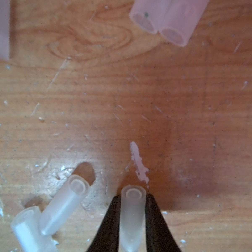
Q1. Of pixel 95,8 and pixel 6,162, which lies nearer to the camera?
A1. Pixel 95,8

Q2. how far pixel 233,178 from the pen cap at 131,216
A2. Roughly 0.070 m

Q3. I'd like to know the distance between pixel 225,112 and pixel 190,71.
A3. Roughly 0.031 m

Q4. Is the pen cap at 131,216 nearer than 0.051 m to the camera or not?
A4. No

